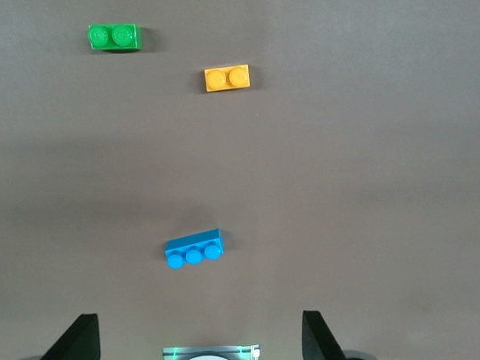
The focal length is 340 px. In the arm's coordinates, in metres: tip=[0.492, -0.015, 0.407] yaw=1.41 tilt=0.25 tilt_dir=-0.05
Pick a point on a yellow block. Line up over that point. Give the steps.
Yellow block: at (220, 78)
Spot straight below the gripper: (210, 141)
Gap right in the picture ~ 0.017 m
Gap up in the picture ~ 0.099 m
Picture right, in the arm's axes = (cos(yaw), sin(yaw)) = (cos(1.41), sin(1.41)) = (0.160, 0.987)
Picture up, in the arm's axes = (-sin(yaw), cos(yaw)) = (-0.987, 0.160)
Move = gap right * picture right + gap up * picture up = 0.017 * (0.160, 0.987) + 0.099 * (-0.987, 0.160) = (-0.095, 0.033) m
New position = tip + move = (0.492, -0.015) + (-0.095, 0.033) = (0.397, 0.018) m
Distance to move = sqrt((-0.095)**2 + 0.033**2) = 0.101 m
Lined up before the move (within 0.02 m)? 0.101 >= 0.02, so no
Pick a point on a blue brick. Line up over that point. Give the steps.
Blue brick: at (197, 247)
Spot straight below the gripper: (210, 141)
Gap right in the picture ~ -0.026 m
Gap up in the picture ~ -0.170 m
Picture right, in the arm's axes = (cos(yaw), sin(yaw)) = (cos(1.41), sin(1.41)) = (0.160, 0.987)
Picture up, in the arm's axes = (-sin(yaw), cos(yaw)) = (-0.987, 0.160)
Move = gap right * picture right + gap up * picture up = -0.026 * (0.160, 0.987) + (-0.170) * (-0.987, 0.160) = (0.164, -0.053) m
New position = tip + move = (0.492, -0.015) + (0.164, -0.053) = (0.656, -0.068) m
Distance to move = sqrt(0.164**2 + (-0.053)**2) = 0.172 m
Lined up before the move (within 0.02 m)? 0.172 >= 0.02, so no
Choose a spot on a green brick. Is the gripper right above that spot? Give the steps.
Green brick: at (106, 36)
Spot straight below the gripper: (210, 141)
Gap right in the picture ~ -0.132 m
Gap up in the picture ~ 0.155 m
Picture right, in the arm's axes = (cos(yaw), sin(yaw)) = (cos(1.41), sin(1.41)) = (0.160, 0.987)
Picture up, in the arm's axes = (-sin(yaw), cos(yaw)) = (-0.987, 0.160)
Move = gap right * picture right + gap up * picture up = -0.132 * (0.160, 0.987) + 0.155 * (-0.987, 0.160) = (-0.174, -0.105) m
New position = tip + move = (0.492, -0.015) + (-0.174, -0.105) = (0.318, -0.120) m
Distance to move = sqrt((-0.174)**2 + (-0.105)**2) = 0.203 m
Lined up (within 0.02 m)? 0.203 >= 0.02, so no
